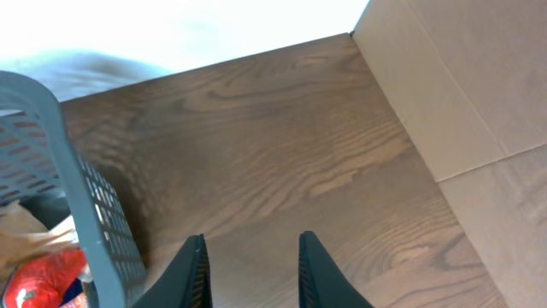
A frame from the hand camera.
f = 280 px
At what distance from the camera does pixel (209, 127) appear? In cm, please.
57.2 centimetres
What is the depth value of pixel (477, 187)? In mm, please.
506 millimetres
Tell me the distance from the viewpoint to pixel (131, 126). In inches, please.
21.7 inches
